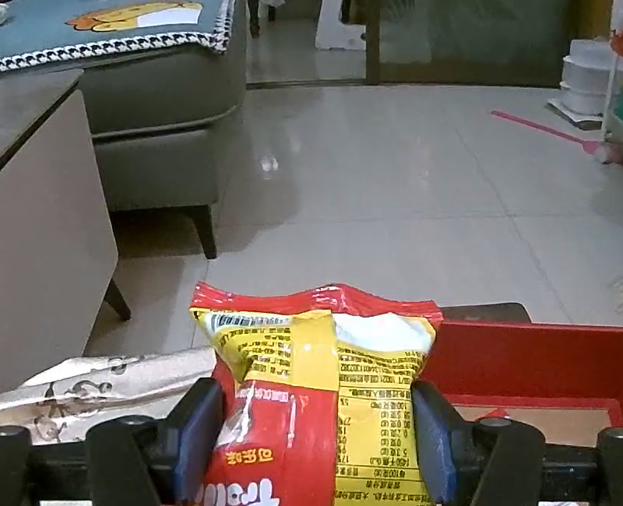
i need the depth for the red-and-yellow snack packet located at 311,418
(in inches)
Approx. 4.9 in.
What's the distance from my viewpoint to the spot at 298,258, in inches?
Approx. 39.6 in.
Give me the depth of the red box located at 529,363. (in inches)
Approx. 14.1 in.
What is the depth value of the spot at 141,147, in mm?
Approx. 825 mm.
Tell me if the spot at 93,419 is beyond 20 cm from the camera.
Yes.
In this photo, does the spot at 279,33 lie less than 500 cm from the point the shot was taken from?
Yes.
